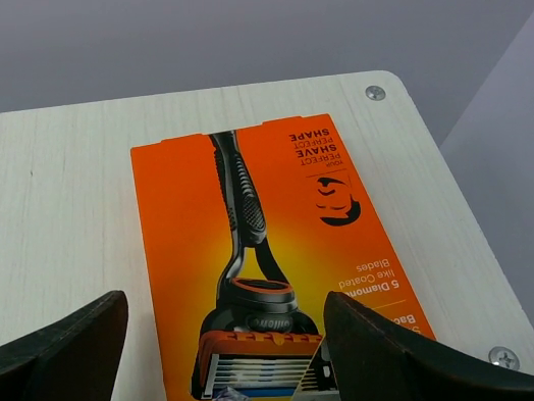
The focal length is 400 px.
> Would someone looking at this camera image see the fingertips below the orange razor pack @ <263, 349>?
no
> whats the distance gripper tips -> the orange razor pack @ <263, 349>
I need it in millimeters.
26 mm
